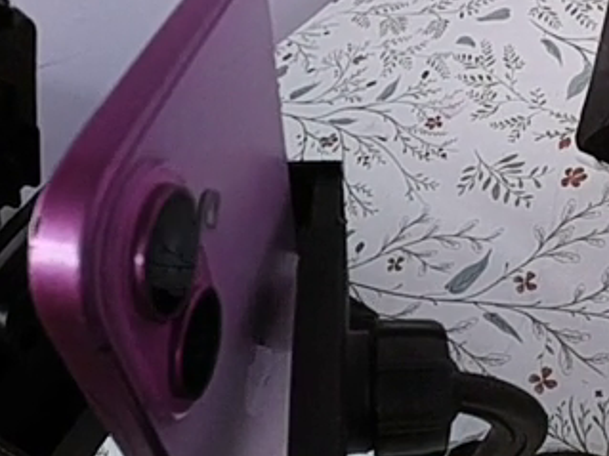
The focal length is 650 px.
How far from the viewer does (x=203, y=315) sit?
0.285 feet

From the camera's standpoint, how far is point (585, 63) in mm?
434

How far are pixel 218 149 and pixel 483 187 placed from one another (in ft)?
1.12

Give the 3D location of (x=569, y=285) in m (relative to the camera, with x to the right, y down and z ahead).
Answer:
(0.144, 0.032, 0.334)

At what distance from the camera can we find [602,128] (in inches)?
13.77

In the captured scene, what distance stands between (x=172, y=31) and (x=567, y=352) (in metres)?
0.29

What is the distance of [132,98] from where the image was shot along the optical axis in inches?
2.85

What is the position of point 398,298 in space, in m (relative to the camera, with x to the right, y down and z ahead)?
(0.056, 0.042, 0.386)

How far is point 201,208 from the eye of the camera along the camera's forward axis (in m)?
0.09

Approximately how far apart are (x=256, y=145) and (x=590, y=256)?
282 mm

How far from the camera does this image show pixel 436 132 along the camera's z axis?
46.6 cm

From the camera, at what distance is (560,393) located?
298mm

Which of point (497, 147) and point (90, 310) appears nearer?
point (90, 310)

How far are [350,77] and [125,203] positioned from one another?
1.722 ft

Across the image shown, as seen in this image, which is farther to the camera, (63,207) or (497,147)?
(497,147)

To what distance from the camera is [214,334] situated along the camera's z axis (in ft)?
0.30

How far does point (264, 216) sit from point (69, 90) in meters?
0.60

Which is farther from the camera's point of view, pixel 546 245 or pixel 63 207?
pixel 546 245

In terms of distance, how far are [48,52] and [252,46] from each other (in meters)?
0.59

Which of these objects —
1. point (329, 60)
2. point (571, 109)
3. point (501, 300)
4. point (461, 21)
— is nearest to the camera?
point (501, 300)

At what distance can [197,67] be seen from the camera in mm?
83

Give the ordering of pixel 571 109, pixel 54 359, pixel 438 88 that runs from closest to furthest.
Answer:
1. pixel 54 359
2. pixel 571 109
3. pixel 438 88

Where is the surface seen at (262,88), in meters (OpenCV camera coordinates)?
(-0.007, -0.025, 0.114)
